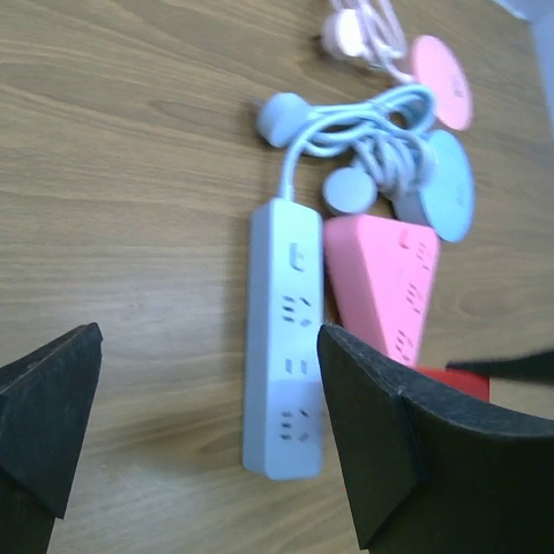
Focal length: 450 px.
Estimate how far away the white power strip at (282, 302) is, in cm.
27.6
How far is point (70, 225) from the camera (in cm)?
24.3
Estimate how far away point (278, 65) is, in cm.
36.1
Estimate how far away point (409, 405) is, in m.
0.080
